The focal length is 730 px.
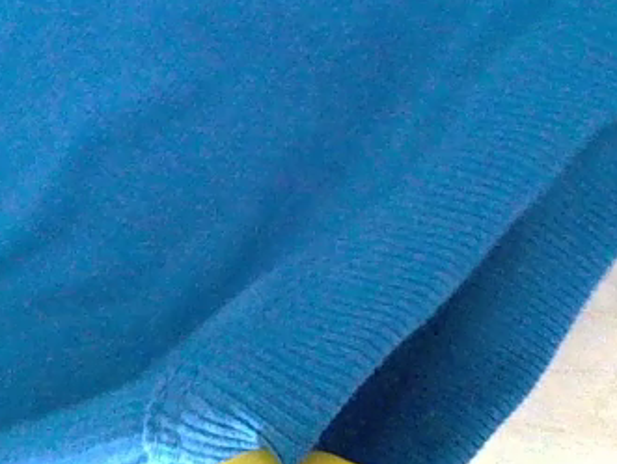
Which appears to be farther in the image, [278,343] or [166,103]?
[166,103]

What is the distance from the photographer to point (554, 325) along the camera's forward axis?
0.508 ft

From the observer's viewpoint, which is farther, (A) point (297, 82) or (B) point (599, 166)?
(A) point (297, 82)

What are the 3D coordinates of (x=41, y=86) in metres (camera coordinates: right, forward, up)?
(-0.070, 0.188, 0.038)

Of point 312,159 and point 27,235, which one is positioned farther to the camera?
point 27,235

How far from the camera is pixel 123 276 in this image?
19.1cm

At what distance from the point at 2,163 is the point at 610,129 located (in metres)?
0.150

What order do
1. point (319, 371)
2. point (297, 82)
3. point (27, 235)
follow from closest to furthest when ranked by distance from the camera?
point (319, 371) → point (297, 82) → point (27, 235)

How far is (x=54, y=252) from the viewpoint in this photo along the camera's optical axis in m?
0.195

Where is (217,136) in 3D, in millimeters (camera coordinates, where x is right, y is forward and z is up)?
(-23, 179, 23)

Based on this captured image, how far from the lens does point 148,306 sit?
0.621ft

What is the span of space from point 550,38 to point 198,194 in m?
0.089

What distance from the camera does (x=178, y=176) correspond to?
183mm

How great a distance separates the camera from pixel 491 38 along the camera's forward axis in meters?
0.156

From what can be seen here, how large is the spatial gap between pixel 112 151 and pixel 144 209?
0.017 meters

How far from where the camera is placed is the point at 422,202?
0.131 m

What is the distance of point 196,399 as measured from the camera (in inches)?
3.99

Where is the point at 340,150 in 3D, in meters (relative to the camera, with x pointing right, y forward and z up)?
(0.007, 0.171, 0.019)

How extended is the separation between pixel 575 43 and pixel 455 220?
0.046 m

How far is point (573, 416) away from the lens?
0.555 ft

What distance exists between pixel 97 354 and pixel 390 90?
4.05 inches

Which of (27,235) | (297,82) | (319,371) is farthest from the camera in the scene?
(27,235)

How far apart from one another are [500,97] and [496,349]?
51mm
